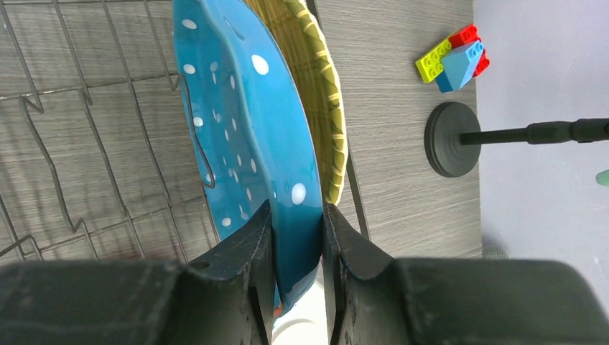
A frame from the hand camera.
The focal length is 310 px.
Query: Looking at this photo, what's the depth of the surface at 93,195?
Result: 25.5 cm.
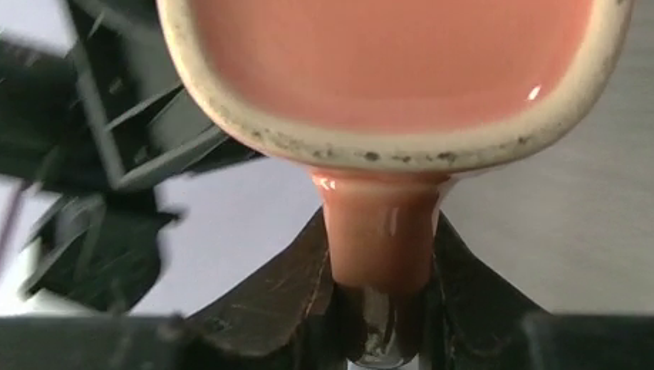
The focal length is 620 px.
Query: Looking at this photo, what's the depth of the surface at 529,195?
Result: 48.3 cm.
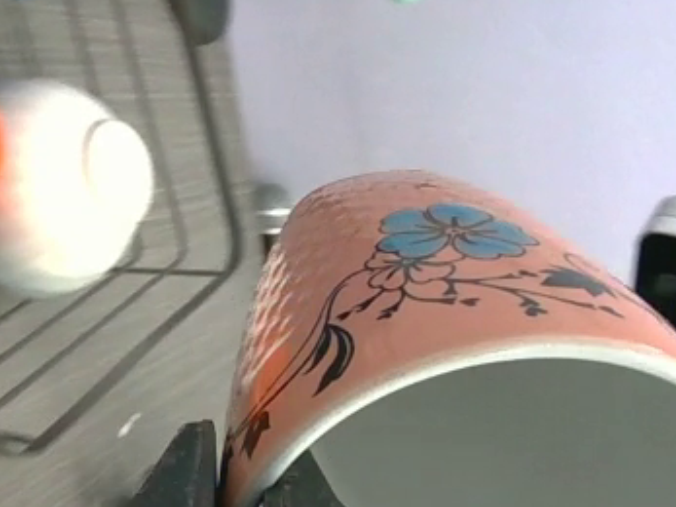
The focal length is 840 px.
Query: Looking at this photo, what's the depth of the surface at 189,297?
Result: 67.8 cm.
